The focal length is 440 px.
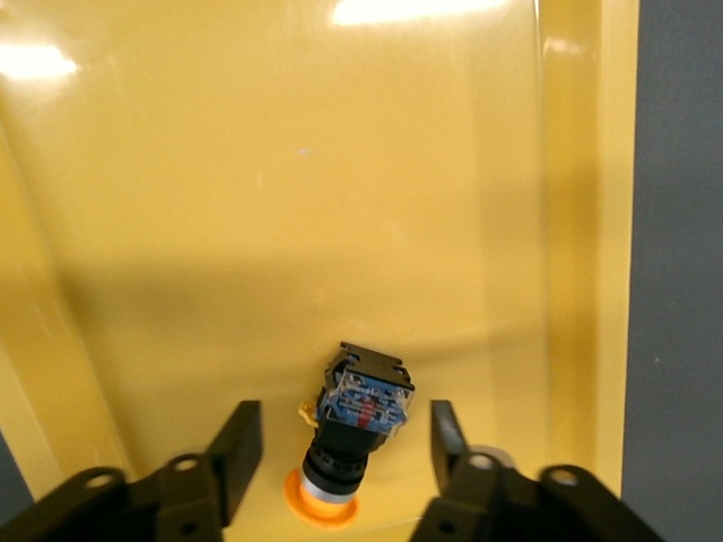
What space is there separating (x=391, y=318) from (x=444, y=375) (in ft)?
0.139

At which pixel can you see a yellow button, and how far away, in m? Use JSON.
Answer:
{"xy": [355, 422], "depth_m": 0.184}

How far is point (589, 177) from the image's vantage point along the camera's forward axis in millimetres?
180

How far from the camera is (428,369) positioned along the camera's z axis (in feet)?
0.716

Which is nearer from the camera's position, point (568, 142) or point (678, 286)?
point (568, 142)

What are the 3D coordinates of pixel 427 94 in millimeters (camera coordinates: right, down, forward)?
(26, -74, 181)

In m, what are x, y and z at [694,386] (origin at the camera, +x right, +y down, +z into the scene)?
(0.184, 0.064, 0.242)

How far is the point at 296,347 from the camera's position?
0.677 feet

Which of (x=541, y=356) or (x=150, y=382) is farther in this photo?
(x=541, y=356)

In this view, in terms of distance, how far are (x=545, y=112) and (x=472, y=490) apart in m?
0.158

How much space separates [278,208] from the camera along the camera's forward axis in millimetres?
187

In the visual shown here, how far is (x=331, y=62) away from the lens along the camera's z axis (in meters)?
0.174

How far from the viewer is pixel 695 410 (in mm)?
247

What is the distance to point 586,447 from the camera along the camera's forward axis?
0.219 meters

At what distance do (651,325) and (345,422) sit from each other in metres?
0.168

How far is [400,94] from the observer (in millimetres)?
180

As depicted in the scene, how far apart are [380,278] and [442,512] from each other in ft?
0.405
